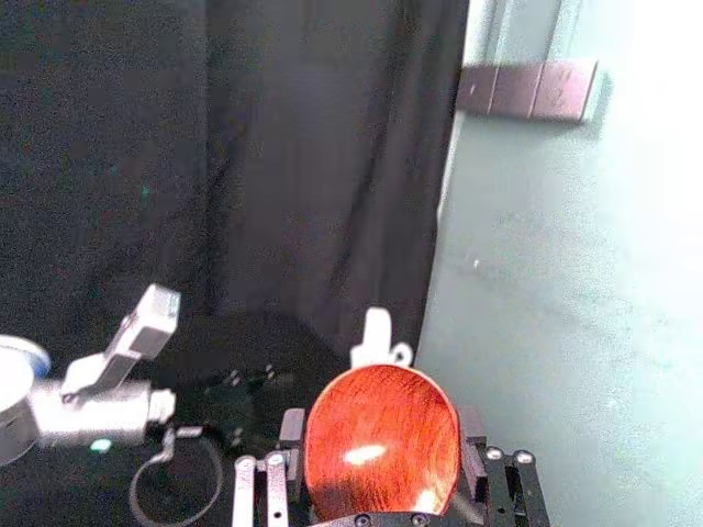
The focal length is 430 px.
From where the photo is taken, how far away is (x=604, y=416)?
72.9 cm

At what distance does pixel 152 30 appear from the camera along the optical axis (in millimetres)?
646

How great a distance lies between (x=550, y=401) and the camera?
804mm

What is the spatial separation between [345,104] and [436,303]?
18.96 inches

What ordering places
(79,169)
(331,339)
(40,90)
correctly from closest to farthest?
(40,90)
(79,169)
(331,339)

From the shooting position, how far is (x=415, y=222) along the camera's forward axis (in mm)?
953

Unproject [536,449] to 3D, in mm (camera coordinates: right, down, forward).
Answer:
(363, 362, 840)

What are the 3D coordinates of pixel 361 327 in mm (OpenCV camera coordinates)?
(27, 152, 1045)

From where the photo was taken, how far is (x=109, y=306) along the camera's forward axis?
29.94 inches

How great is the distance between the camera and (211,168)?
0.767 metres

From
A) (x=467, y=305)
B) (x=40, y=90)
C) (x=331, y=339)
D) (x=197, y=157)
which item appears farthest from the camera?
(x=331, y=339)

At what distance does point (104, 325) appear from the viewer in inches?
30.15

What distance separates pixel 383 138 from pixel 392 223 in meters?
0.182

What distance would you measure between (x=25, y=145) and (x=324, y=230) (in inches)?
20.42

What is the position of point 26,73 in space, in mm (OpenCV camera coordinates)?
(-456, -270, 604)

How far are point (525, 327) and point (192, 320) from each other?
0.643 m

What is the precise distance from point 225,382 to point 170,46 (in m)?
0.531

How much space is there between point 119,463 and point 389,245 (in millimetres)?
659

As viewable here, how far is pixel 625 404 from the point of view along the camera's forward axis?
27.63 inches

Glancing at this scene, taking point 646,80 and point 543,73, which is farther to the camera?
point 543,73

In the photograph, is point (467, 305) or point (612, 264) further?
point (467, 305)

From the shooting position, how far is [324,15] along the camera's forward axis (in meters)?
0.751

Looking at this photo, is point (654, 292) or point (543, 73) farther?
point (543, 73)
